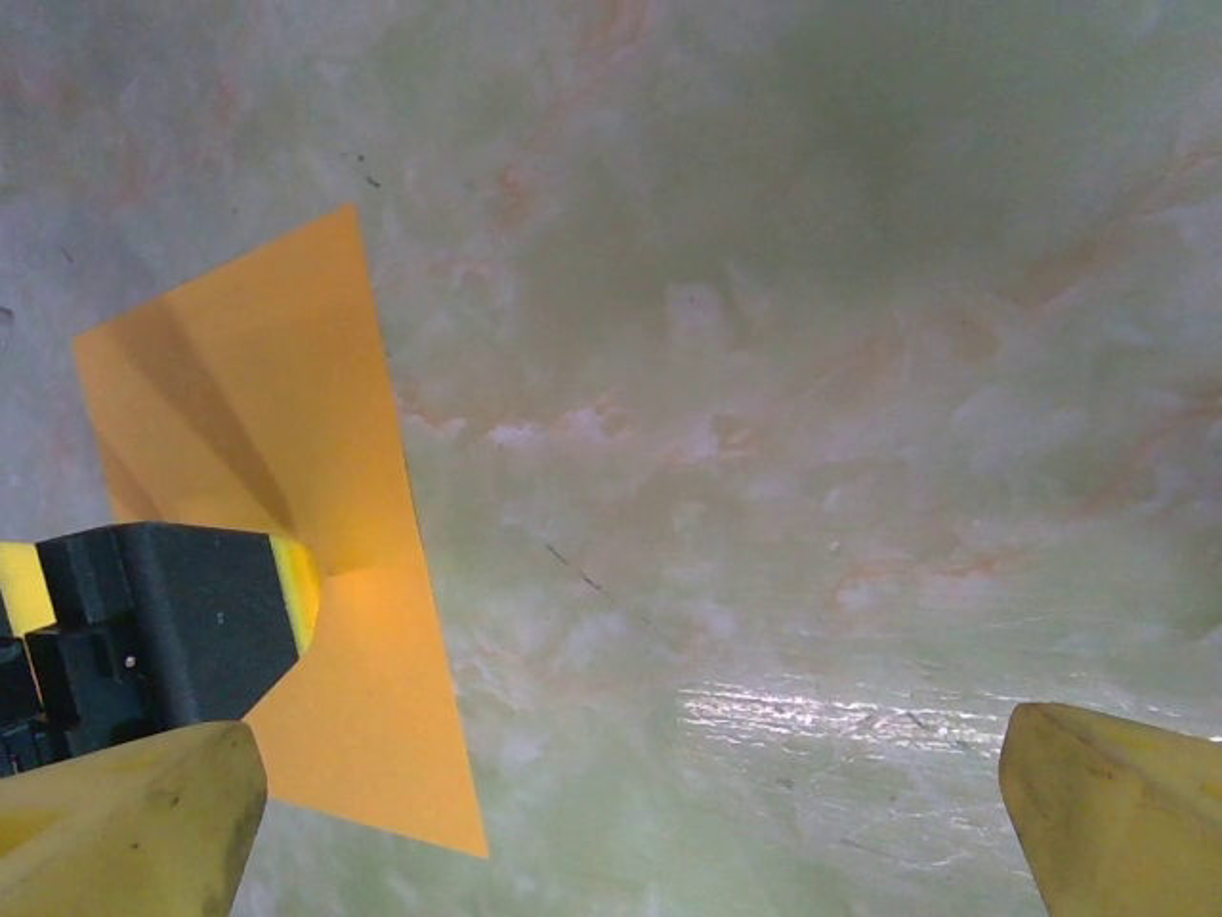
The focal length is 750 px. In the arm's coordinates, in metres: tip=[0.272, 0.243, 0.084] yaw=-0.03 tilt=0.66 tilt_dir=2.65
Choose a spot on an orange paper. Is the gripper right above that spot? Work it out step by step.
Orange paper: pixel (239, 396)
Where the gripper would land: (828, 588)
Gap right in the picture ≈ -0.205 m
Gap up in the picture ≈ 0.036 m
Picture right, in the arm's axes = (cos(yaw), sin(yaw)) = (cos(-0.03), sin(-0.03)) = (1.000, -0.030)
Picture up, in the arm's axes = (-sin(yaw), cos(yaw)) = (0.030, 1.000)
Move = gap right × picture right + gap up × picture up = -0.205 × (1.000, -0.030) + 0.036 × (0.030, 1.000) = (-0.204, 0.042) m
Target = tip + move = (0.272, 0.243) + (-0.204, 0.042) = (0.068, 0.285) m
Length of the move = √((-0.204)² + 0.042²) = 0.208 m
Lined up (within 0.02 m)? 0.208 ≥ 0.02, so no
